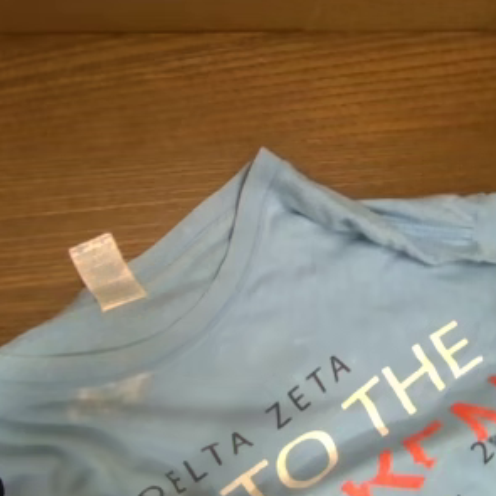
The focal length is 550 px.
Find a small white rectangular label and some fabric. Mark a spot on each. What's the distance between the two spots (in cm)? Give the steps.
Small white rectangular label: pixel (96, 256), depth ≈ 32.5 cm
Fabric: pixel (268, 436), depth ≈ 31.9 cm
Offset across the image ≈ 14.7 cm
Depth offset = 32.5 - 31.9 = 0.6 cm
Distance = sqrt(offset across the image^2 + depth offset^2) = sqrt(14.7^2 + 0.6^2) = 14.7 cm
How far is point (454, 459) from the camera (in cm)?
33.0
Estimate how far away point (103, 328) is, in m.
0.313
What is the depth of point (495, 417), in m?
0.341
